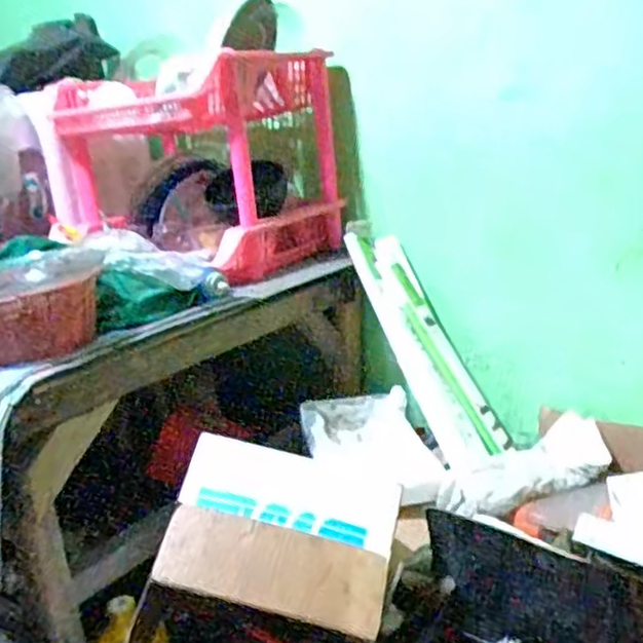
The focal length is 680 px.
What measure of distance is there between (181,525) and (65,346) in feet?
0.856

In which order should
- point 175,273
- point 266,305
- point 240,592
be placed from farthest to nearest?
point 266,305 > point 175,273 > point 240,592

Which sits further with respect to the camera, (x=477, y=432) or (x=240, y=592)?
(x=477, y=432)

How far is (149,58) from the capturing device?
1.307 meters

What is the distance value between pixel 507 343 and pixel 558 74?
17.60 inches

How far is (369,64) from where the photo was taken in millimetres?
1164

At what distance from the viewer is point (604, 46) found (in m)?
0.980

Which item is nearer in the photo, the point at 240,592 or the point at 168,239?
the point at 240,592

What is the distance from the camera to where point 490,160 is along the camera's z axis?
3.726ft

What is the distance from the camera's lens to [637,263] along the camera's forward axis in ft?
3.367

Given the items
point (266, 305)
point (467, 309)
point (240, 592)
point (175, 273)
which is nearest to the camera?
point (240, 592)

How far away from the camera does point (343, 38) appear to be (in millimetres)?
1152

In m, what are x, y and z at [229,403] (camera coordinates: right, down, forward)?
(-0.150, 0.133, 1.107)

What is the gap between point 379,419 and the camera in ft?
4.028

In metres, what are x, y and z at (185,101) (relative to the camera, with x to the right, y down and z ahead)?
(-0.205, -0.331, 1.020)

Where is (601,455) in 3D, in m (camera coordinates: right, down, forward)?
(0.429, 0.206, 1.040)

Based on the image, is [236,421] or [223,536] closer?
[223,536]

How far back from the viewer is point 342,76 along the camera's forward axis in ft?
3.886

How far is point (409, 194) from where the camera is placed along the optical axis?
121.5cm

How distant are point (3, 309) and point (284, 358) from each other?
50.4 centimetres

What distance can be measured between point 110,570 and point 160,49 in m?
0.955

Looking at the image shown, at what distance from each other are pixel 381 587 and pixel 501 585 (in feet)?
0.662

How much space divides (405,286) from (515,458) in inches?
13.09
